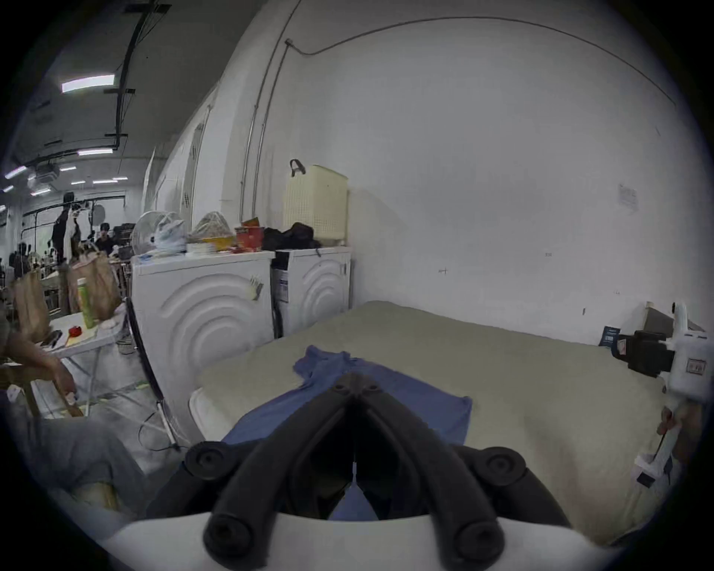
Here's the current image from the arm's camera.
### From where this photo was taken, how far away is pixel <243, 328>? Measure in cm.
76.5 cm

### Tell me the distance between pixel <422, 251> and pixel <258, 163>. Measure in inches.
60.4 in

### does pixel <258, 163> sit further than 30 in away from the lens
yes

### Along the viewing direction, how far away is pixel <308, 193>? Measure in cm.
112.9 cm

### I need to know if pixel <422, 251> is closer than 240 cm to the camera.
yes

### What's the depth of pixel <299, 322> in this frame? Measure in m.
1.063 m

